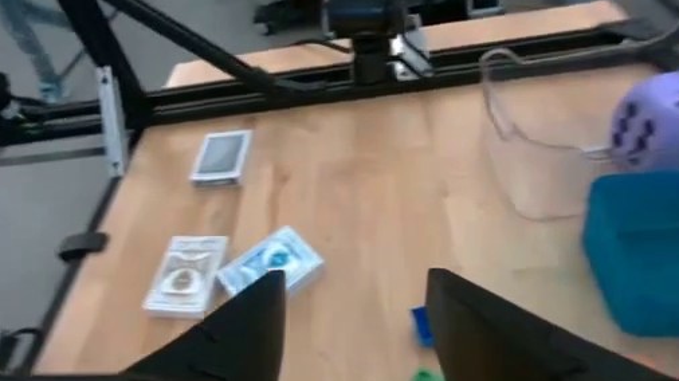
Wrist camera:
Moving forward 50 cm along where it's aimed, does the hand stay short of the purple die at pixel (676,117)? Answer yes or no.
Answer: No
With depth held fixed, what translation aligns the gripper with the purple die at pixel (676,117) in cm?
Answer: 31.5 cm to the right; 0.0 cm up
